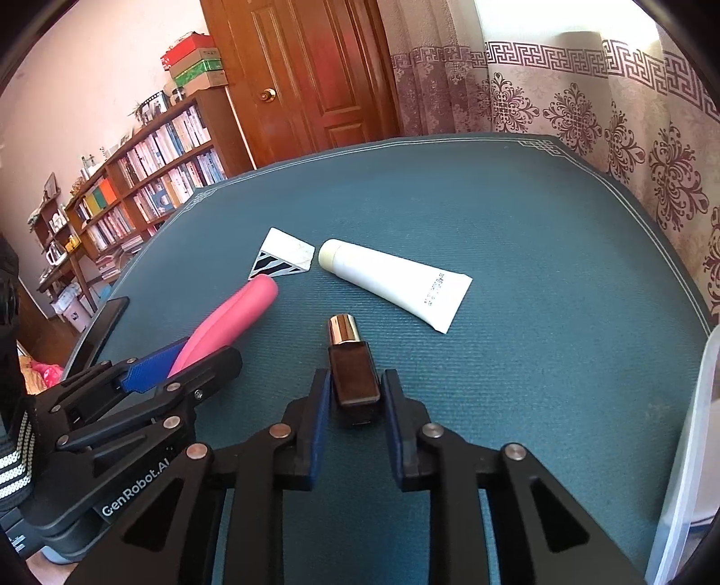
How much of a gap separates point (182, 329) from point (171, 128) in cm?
137.6

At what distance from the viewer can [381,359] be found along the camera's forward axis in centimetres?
14.4

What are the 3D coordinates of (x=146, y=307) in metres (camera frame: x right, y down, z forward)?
(-0.237, -0.001, 0.250)

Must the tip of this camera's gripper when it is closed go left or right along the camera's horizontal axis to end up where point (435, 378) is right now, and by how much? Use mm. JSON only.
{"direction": "right", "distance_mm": 39}

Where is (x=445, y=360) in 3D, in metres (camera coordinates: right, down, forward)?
(0.046, 0.026, 0.134)

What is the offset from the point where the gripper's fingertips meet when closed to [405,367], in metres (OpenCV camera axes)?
(0.025, -0.006, 0.008)

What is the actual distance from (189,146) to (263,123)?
38.5 cm

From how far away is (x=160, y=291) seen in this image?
263 mm

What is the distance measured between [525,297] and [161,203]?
1700mm

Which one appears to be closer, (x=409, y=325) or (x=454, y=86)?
(x=409, y=325)

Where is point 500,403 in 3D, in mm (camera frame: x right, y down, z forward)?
(68, 44, 111)

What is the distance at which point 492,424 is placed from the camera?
0.106m

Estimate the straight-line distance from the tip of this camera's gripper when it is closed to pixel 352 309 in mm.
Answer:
57

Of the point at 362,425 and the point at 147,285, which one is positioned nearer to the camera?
the point at 362,425

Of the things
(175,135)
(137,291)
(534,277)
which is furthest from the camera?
(175,135)

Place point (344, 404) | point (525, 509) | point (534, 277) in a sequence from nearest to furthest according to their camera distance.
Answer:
point (525, 509)
point (344, 404)
point (534, 277)

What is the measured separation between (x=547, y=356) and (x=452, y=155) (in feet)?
1.021

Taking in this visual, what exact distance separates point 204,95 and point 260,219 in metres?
1.106

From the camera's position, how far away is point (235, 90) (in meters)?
0.926

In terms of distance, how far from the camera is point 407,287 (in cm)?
15.8

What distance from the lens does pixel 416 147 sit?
0.363m

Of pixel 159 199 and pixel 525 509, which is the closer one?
pixel 525 509

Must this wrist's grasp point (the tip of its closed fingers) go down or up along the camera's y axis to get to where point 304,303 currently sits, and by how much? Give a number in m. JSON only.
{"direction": "up", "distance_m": 0.040}

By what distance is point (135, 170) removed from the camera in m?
1.051

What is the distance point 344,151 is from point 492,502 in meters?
0.490

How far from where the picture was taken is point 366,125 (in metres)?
1.065

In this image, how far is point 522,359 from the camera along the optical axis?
12.2 cm
